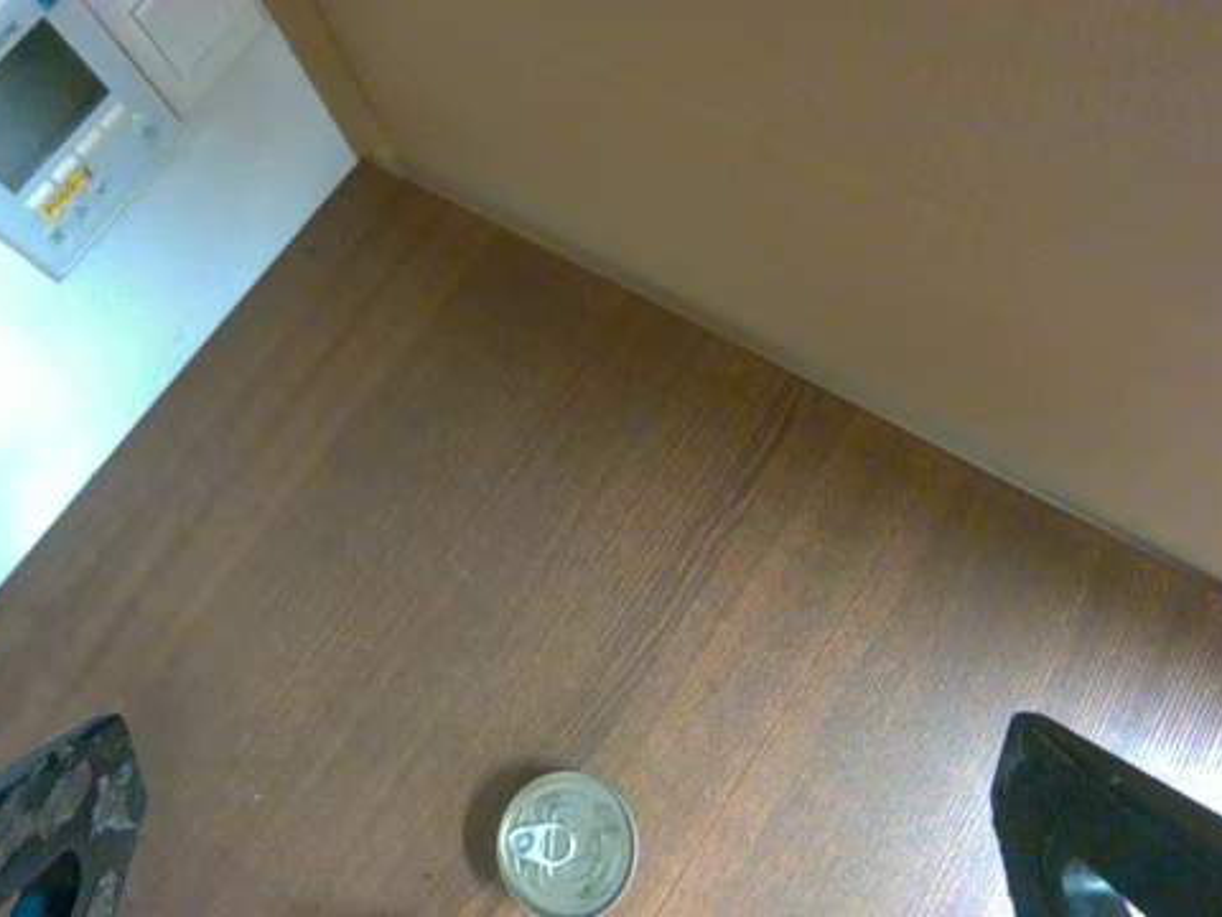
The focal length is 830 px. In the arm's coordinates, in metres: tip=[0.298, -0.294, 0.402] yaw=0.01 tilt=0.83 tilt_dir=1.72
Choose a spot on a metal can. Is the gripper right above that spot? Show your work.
Metal can: at (566, 839)
Going straight down, the gripper lands at: (681, 788)
Gap right in the picture ≈ -0.062 m
Gap up in the picture ≈ -0.026 m
Picture right, in the arm's axes = (cos(yaw), sin(yaw)) = (cos(0.01), sin(0.01)) = (1.000, 0.010)
Picture up, in the arm's axes = (-sin(yaw), cos(yaw)) = (-0.010, 1.000)
Move = gap right × picture right + gap up × picture up = -0.062 × (1.000, 0.010) + (-0.026) × (-0.010, 1.000) = (-0.062, -0.027) m
Goal = tip + move = (0.298, -0.294) + (-0.062, -0.027) = (0.236, -0.321) m
Length of the move = √((-0.062)² + (-0.027)²) = 0.068 m
Lined up (within 0.02 m)? 0.068 ≥ 0.02, so no
